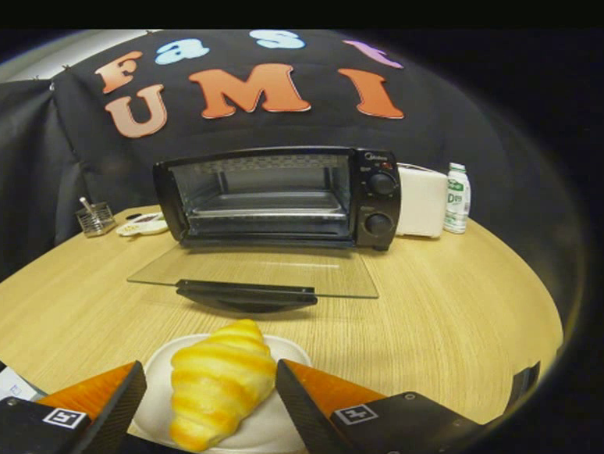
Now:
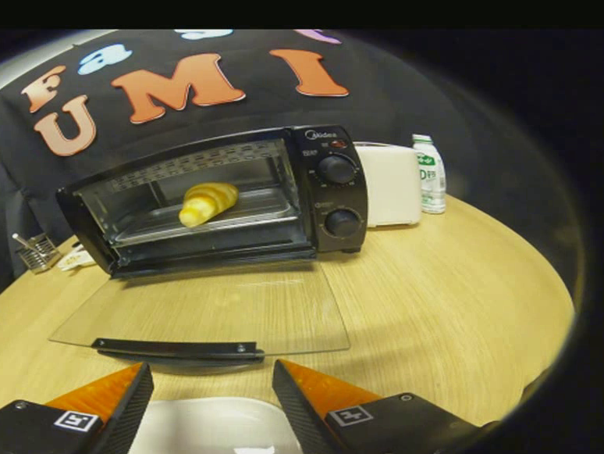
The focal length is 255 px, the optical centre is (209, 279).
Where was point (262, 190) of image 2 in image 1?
[316, 192]
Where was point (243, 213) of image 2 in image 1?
[298, 207]
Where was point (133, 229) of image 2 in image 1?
[205, 207]
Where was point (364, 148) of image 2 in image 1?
[405, 170]
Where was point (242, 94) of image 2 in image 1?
[308, 105]
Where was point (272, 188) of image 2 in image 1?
[325, 192]
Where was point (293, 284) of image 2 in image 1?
[333, 266]
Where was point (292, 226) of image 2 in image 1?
[339, 221]
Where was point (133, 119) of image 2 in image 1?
[204, 113]
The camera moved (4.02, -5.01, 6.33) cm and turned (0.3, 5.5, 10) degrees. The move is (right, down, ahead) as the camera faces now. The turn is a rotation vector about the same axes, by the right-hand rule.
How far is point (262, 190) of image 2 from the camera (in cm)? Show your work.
In image 1: (316, 192)
Lens distortion: too large to triangulate
Depth ≈ 38.0 cm
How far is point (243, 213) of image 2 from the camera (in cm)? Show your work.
In image 1: (298, 207)
Lens distortion: too large to triangulate
Depth ≈ 31.0 cm
